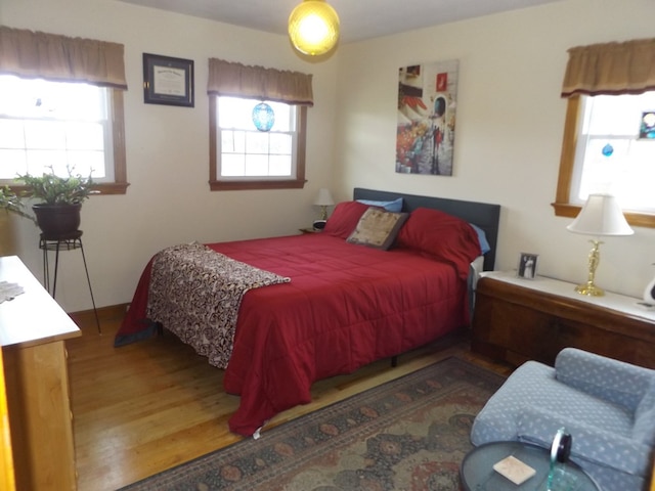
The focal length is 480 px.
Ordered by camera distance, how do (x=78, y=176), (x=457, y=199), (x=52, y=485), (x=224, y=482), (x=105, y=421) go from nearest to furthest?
(x=52, y=485)
(x=224, y=482)
(x=105, y=421)
(x=78, y=176)
(x=457, y=199)

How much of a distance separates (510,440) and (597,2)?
9.27 feet

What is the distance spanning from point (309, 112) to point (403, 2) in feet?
5.45

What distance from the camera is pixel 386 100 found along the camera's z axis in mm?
4555

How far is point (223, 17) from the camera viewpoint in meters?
4.04

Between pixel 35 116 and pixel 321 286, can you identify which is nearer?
pixel 321 286

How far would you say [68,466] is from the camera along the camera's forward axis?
1459 mm

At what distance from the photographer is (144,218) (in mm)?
4035

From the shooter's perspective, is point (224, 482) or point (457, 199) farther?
point (457, 199)

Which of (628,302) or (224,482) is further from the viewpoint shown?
(628,302)

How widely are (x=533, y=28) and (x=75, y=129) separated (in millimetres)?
3478

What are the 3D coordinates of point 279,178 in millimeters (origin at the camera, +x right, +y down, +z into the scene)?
(-483, -680, 4848)

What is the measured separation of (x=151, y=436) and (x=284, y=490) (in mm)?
792

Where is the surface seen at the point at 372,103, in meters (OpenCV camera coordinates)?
(0.44, -1.40, 4.70)

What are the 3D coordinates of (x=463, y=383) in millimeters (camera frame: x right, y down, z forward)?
(864, 877, 3045)

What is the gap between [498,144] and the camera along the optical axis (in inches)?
146

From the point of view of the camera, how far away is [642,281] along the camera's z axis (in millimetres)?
3021

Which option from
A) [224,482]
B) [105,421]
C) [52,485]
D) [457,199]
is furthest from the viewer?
[457,199]

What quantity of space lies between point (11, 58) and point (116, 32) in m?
0.77

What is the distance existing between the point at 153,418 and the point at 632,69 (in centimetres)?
344

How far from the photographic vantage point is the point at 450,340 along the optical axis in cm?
375

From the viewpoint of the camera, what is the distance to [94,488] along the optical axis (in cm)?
203

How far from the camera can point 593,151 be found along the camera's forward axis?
3242 millimetres
